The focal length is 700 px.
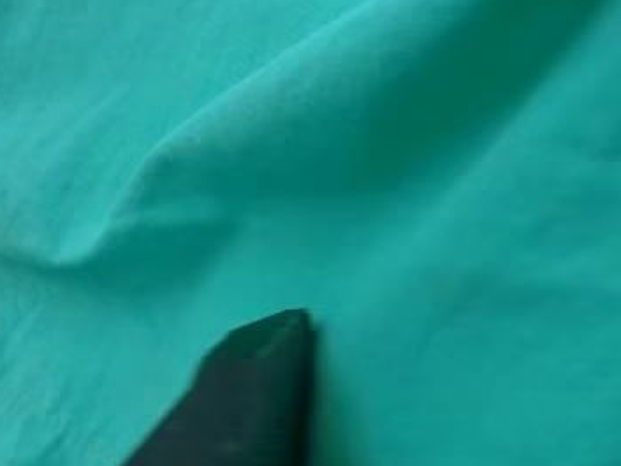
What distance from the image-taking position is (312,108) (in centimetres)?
8.9

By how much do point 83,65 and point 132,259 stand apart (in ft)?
0.124

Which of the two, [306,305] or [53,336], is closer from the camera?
[306,305]

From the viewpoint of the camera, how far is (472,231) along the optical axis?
7.6 centimetres

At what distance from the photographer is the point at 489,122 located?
8.0 centimetres

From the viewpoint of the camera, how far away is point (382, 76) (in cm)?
8.3

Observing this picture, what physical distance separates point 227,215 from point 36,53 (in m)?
0.057

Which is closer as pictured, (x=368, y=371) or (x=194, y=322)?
(x=368, y=371)

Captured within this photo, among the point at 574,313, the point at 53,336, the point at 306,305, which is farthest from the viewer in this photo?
the point at 53,336

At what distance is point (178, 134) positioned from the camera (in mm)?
104

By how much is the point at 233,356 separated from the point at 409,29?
0.042 m

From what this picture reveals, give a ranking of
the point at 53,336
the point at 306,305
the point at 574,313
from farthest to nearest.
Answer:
1. the point at 53,336
2. the point at 306,305
3. the point at 574,313

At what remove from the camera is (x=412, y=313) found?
7.9 centimetres

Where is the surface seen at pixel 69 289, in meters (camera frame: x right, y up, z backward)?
(-0.042, -0.010, -0.127)

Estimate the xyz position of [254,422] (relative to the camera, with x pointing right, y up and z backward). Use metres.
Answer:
(-0.005, -0.019, -0.068)

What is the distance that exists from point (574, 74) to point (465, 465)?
0.141 ft

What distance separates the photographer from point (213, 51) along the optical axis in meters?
0.112

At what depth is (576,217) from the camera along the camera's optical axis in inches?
2.70

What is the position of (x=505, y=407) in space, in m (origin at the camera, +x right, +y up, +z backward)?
(0.020, -0.018, -0.070)

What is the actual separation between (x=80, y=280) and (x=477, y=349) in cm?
7.7

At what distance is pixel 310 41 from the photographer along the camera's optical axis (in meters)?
0.091

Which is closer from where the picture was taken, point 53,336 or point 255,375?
point 255,375
